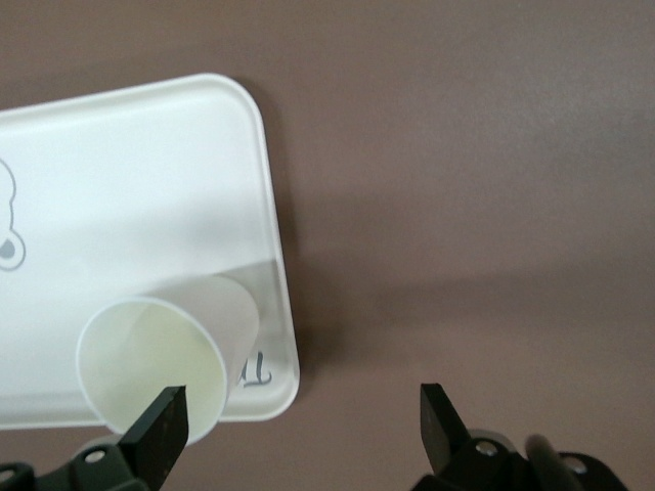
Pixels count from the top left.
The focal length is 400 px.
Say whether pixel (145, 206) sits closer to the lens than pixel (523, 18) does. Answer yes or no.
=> no
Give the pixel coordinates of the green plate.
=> not in the image
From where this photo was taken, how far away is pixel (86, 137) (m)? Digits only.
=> 0.255
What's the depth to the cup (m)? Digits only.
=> 0.232
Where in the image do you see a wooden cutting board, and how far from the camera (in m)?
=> no wooden cutting board in view
